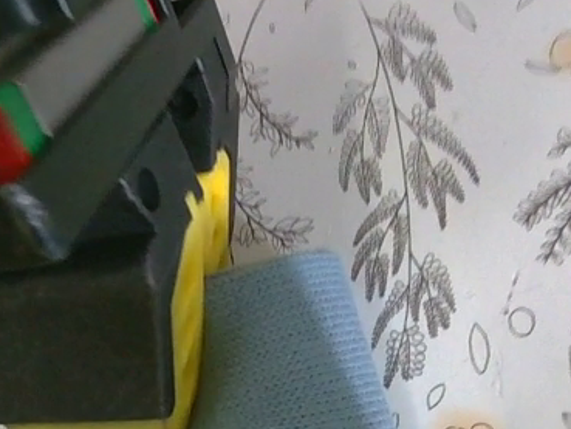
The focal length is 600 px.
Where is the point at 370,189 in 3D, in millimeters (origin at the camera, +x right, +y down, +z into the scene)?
(23, -6, 166)

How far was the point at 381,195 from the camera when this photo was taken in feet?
0.54

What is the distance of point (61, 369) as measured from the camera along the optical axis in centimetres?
9.5

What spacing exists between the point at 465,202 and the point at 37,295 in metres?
0.11

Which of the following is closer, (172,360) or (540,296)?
(172,360)

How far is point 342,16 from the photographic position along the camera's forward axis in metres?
0.19

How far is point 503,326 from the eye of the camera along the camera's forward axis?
0.14 metres

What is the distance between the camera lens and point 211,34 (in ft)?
0.35

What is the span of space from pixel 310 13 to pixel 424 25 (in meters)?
0.04

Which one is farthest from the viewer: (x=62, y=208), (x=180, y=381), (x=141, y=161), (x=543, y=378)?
(x=543, y=378)

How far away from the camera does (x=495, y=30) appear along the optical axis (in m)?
0.17

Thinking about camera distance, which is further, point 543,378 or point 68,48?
point 543,378

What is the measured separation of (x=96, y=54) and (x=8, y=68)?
1.3 cm

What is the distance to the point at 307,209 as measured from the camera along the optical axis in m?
0.17

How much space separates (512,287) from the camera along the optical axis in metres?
0.14

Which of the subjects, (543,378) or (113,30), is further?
(543,378)

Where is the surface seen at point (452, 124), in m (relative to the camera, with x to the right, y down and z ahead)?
(0.044, -0.023, 0.162)

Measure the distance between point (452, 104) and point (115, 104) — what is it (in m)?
0.12

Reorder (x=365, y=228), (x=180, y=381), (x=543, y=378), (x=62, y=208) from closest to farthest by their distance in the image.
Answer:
(x=62, y=208), (x=180, y=381), (x=543, y=378), (x=365, y=228)

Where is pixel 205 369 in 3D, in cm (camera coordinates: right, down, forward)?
(-1.6, 3.1, 11.9)

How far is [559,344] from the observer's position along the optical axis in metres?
0.13

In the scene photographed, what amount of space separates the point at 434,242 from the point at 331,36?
0.244 ft
